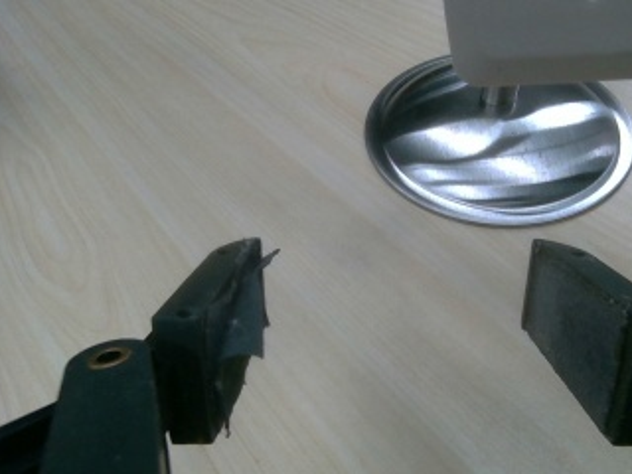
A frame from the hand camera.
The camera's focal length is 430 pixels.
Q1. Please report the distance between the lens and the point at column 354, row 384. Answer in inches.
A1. 6.7 in

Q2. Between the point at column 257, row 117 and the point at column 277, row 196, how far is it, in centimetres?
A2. 7.1 cm

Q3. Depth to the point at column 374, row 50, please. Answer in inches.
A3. 11.9 in

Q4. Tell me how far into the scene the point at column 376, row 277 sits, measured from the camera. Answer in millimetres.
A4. 196 mm

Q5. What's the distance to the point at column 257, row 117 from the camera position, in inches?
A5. 10.9 in

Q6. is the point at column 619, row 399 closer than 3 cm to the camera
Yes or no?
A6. no

